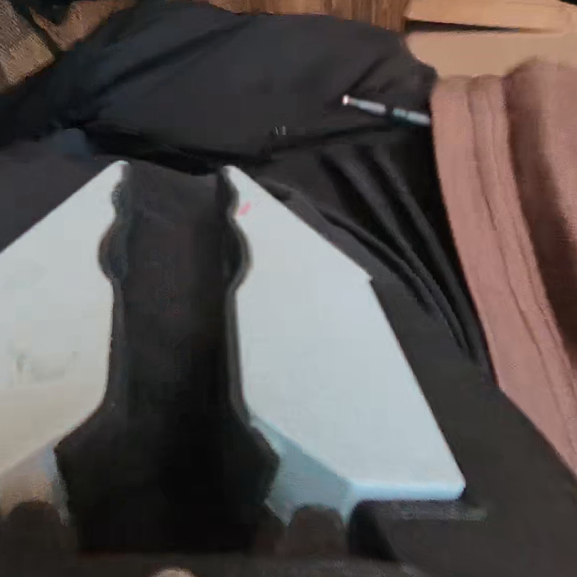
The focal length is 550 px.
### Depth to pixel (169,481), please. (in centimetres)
approximately 12.3 centimeters

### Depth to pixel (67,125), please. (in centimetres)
approximately 24.8 centimeters

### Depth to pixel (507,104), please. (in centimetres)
approximately 24.3 centimeters

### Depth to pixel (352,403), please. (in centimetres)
approximately 7.9 centimeters

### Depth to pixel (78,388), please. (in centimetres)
approximately 7.2 centimeters

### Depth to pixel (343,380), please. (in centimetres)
approximately 8.1 centimeters

